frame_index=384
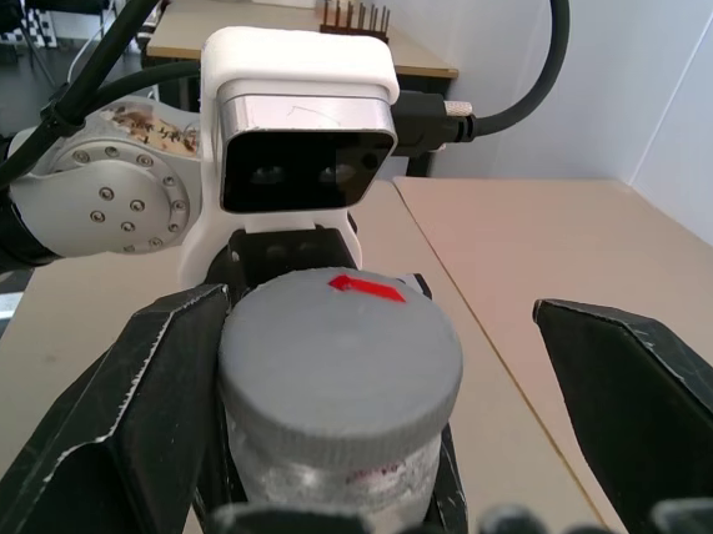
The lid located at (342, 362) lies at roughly 3.4 in from the camera.
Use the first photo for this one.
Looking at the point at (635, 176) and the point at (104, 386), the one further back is the point at (635, 176).
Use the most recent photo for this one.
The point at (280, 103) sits 4.2 in from the camera.
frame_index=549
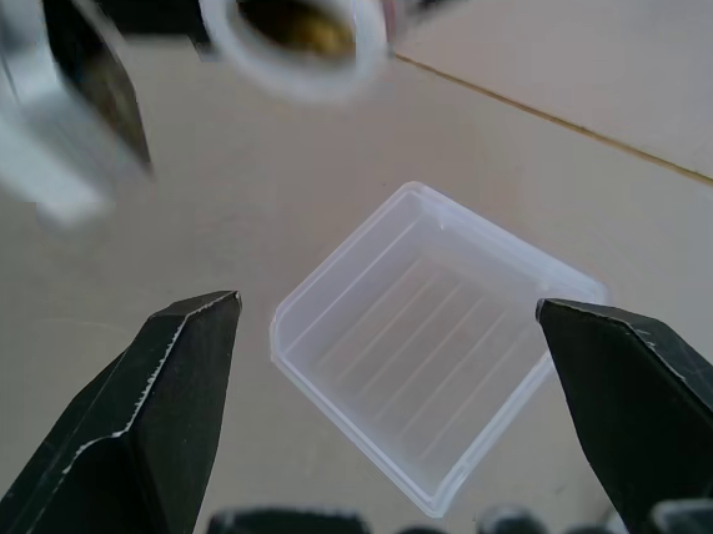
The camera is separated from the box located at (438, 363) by 9.1 in.
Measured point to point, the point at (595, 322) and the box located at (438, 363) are 6.0 in apart.
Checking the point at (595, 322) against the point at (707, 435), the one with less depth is the point at (707, 435).
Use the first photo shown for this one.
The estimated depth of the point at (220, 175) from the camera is 4.8 in.
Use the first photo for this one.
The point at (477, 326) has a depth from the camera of 17.8 in.
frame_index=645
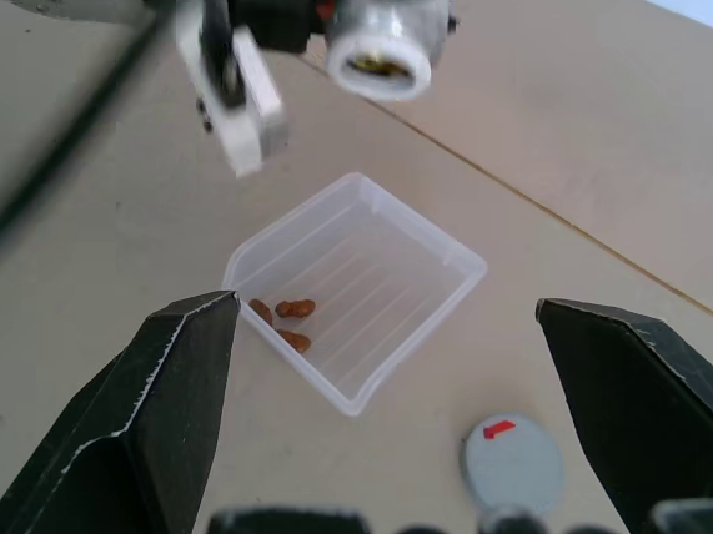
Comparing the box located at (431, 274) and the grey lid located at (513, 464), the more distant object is the box.
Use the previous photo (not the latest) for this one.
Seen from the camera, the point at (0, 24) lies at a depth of 3.4 in.
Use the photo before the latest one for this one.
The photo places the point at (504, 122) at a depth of 11.8 in.
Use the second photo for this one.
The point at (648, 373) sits 2.8 in from the camera.
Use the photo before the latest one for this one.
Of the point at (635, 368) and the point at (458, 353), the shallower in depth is the point at (635, 368).
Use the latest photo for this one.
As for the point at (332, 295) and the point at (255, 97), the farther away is the point at (332, 295).
